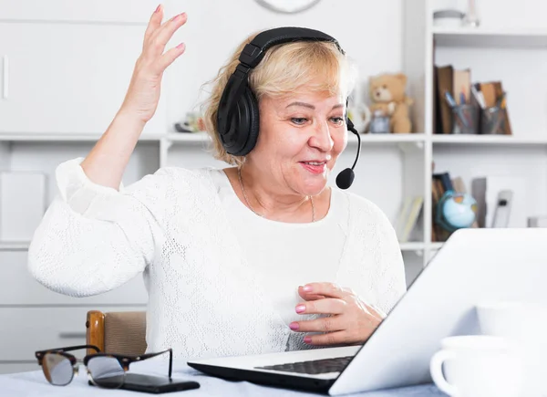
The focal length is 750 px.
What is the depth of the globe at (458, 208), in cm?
281.2
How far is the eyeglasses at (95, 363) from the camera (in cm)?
80.2
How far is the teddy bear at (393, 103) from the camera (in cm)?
291.8
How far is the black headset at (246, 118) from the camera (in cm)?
136.7
